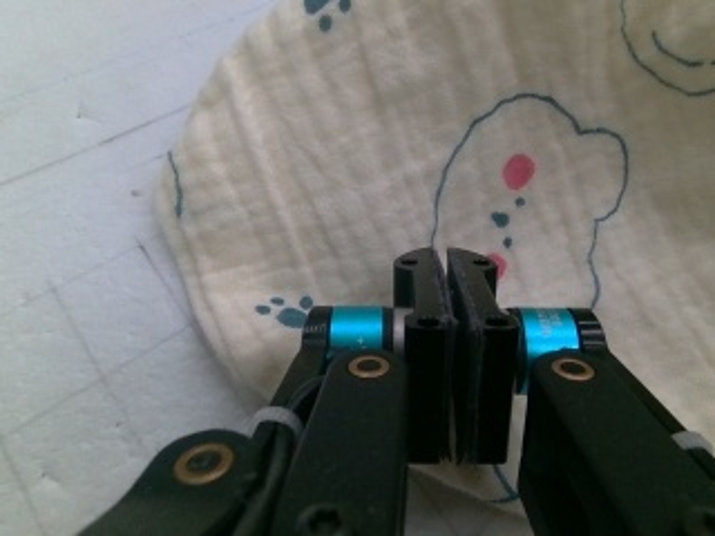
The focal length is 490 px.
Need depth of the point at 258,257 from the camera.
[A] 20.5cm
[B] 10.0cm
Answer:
B
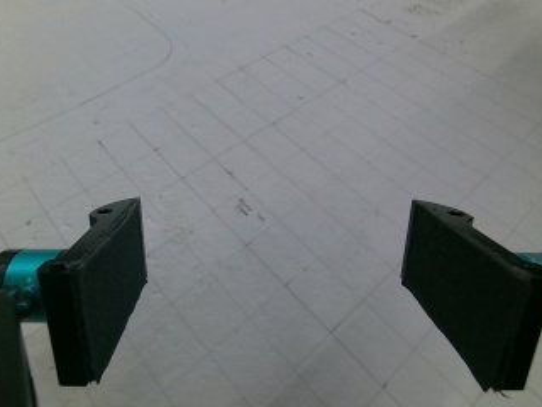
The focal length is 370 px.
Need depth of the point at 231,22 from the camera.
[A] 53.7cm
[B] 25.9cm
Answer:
B
